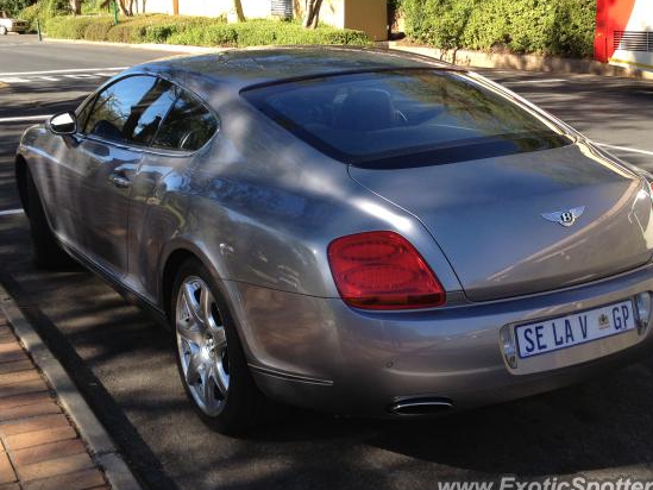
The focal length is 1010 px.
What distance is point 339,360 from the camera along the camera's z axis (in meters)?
3.45

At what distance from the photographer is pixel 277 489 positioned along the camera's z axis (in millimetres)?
3703

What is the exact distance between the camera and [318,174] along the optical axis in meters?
3.78

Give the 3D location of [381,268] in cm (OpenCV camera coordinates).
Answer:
(19, 8, 343)

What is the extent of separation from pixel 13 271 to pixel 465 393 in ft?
13.9

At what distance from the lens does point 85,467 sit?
374 centimetres

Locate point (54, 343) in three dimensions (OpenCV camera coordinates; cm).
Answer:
(-145, 52, 540)

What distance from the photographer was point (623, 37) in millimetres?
16435

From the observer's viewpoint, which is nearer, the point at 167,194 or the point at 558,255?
the point at 558,255

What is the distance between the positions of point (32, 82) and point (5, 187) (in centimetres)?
1275

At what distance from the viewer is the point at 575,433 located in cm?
402

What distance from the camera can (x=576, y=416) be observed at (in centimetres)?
416

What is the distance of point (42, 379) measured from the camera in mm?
4587

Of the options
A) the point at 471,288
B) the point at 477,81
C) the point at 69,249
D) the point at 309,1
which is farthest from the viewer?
the point at 309,1

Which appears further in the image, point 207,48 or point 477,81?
point 207,48

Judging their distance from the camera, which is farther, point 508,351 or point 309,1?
point 309,1

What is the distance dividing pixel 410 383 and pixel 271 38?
30.5 metres

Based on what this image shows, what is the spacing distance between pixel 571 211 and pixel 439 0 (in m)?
25.7

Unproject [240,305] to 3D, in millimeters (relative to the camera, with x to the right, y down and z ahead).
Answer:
(-320, 224, 3764)

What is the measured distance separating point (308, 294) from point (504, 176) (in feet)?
2.88

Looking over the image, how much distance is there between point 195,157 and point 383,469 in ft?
5.05

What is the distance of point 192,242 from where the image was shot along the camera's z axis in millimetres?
4060

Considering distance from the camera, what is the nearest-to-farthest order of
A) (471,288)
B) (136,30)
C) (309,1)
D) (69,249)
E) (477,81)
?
(471,288), (477,81), (69,249), (309,1), (136,30)
